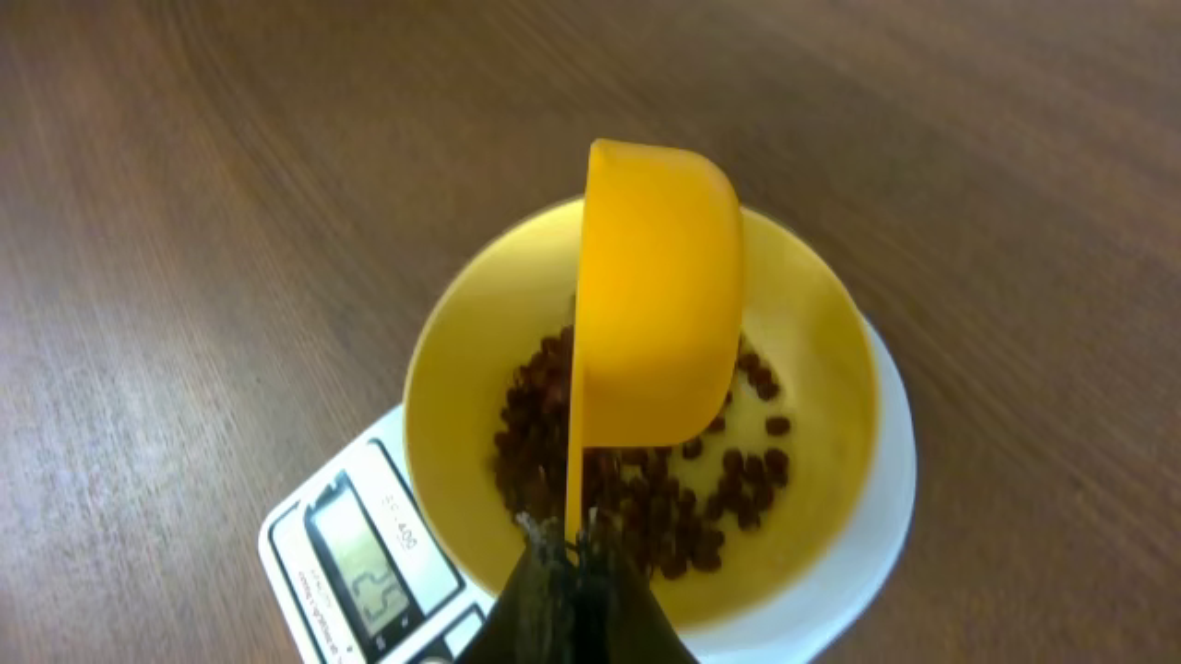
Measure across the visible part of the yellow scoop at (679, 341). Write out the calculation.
Real size ~ 3.0 cm
Edges: (576, 336), (736, 344)
Size in pixels = sqrt((736 - 576)**2 + (344 - 336)**2) = 160 px
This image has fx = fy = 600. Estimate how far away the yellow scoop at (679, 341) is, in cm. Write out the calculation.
Distance from the camera = focal length * real size / size in pixels = 600 * 3.0 / 160 = 11.2 cm
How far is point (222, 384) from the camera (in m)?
0.280
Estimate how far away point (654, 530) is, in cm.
17.1
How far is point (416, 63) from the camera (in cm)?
36.8
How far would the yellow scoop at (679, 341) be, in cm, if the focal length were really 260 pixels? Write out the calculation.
Distance from the camera = focal length * real size / size in pixels = 260 * 3.0 / 160 = 4.9 cm
